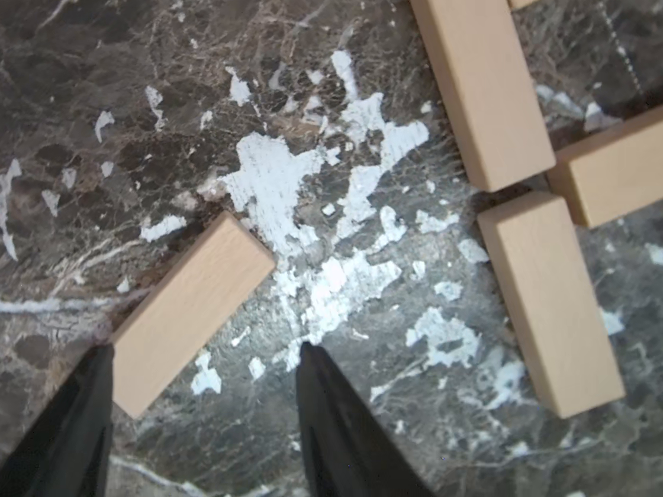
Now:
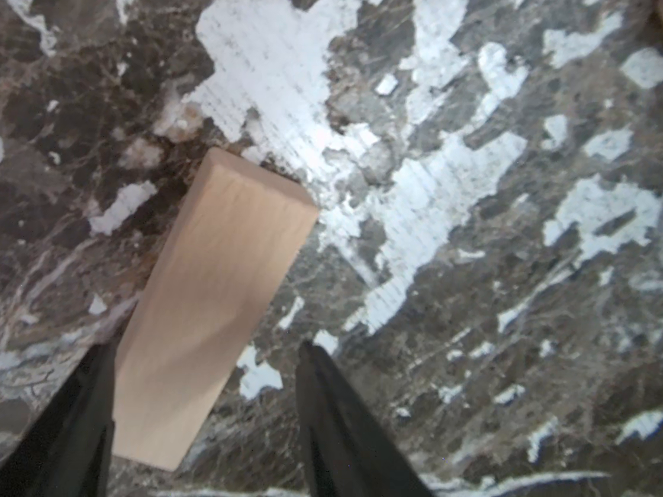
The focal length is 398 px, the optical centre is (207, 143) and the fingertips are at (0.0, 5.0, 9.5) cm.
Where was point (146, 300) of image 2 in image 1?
[154, 294]
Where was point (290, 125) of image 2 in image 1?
[272, 213]
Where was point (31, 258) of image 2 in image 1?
[97, 240]
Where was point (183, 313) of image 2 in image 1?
[172, 312]
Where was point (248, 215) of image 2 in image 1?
[233, 258]
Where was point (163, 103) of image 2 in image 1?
[206, 176]
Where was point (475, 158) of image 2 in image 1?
[371, 270]
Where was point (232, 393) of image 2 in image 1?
[186, 385]
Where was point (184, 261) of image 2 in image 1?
[187, 275]
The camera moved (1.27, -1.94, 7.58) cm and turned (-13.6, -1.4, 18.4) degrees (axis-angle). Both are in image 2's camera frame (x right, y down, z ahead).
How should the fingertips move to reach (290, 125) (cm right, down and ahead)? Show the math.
Match in image 1: (272, 213)
Lens distortion: small, but non-square pixels can throw off triangulation
Estimated depth ≈ 10.3 cm
Right of the camera = (x − centre x) × depth ÷ focal length = (290 − 207) × 10.3 ÷ 398 = 2.1 cm
Down from the camera = (y − centre y) × depth ÷ focal length = (125 − 143) × 10.3 ÷ 398 = -0.5 cm
From the fingertips = (right, down, depth) − fingertips = (2.1, -0.5, 10.3) − (0.0, 5.0, 9.5) = (2.1, -5.5, 0.8) cm
If I closed now, would that point be between the fingertips? no
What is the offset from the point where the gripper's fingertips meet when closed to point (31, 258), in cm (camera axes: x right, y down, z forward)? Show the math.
Match in image 1: (97, 240)
Lens distortion: small
Without the rotation = (97, 240) rotated by (13.6, 1.4, -18.4) degrees = (131, 172)
Parallax in x = 131 − 31 = 100 px
Pixels from centre = 131 − 207 = -76 px
Depth = (focal length × move right − pixels from centre × move ahead) ÷ parallax = (398 × 1.27 − (-76) × 7.58) ÷ 100 = (505.46 − (-576.08)) ÷ 100 = 1081.54 ÷ 100 = 10.8 cm
Right of the camera ≈ -4.8 cm
Down from the camera ≈ 2.9 cm
From the fingertips = (right, down, depth) − fingertips = (-4.8, 2.9, 10.8) − (0.0, 5.0, 9.5) = (-4.8, -2.1, 1.3) cm
If I closed now, would that point be between the fingertips? no
